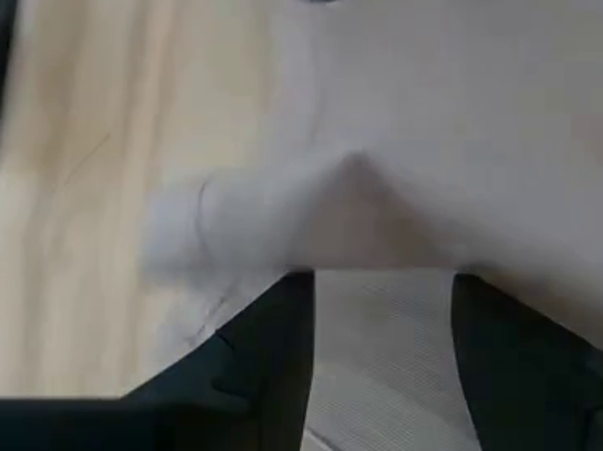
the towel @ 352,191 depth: 5 inches
